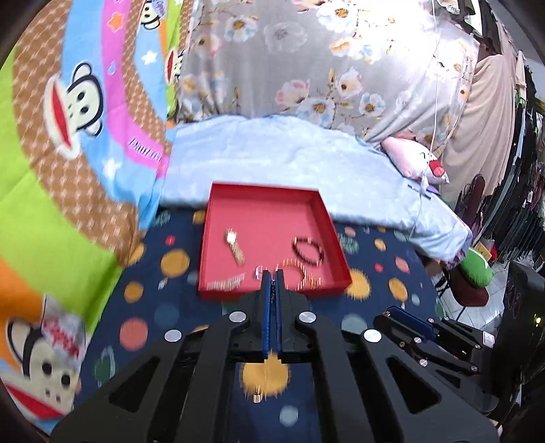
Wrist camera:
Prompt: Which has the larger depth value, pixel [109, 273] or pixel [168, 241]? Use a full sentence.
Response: As for pixel [109, 273] and pixel [168, 241], the farther away is pixel [168, 241].

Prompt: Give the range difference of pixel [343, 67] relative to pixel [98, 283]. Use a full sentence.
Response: Pixel [343, 67] sits deeper in the scene than pixel [98, 283], by 61.9 centimetres.

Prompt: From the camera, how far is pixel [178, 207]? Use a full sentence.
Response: Relative to the camera, pixel [178, 207] sits at a depth of 46.7 centimetres.

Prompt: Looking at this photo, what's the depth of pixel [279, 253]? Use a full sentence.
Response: The depth of pixel [279, 253] is 39.1 centimetres.

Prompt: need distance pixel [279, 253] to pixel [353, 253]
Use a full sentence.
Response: The distance from pixel [279, 253] to pixel [353, 253] is 17.6 centimetres.

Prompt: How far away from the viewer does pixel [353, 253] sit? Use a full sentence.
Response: The camera is separated from pixel [353, 253] by 44.3 centimetres.

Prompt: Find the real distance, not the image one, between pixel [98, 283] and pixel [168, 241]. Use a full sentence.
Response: Going straight from pixel [98, 283] to pixel [168, 241] covers 17.2 centimetres.

